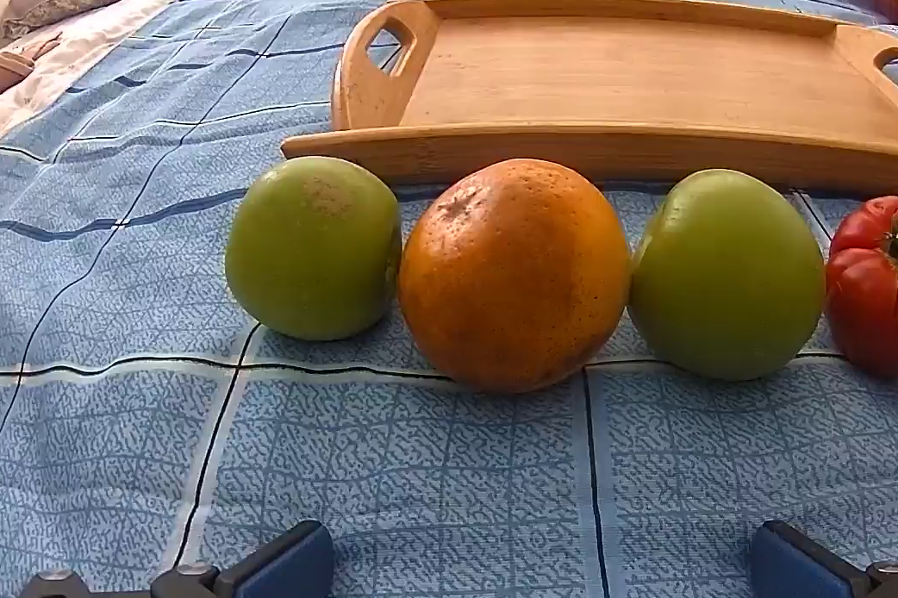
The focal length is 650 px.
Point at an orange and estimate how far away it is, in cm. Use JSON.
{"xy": [513, 284], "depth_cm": 15.1}
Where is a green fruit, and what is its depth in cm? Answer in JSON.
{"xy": [728, 269], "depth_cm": 16.1}
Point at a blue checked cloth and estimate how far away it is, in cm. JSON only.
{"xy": [72, 397], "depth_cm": 17.4}
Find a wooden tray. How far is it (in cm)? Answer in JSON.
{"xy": [608, 86], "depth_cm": 32.7}
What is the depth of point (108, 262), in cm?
23.6
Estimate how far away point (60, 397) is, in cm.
17.5
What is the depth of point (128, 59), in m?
0.428
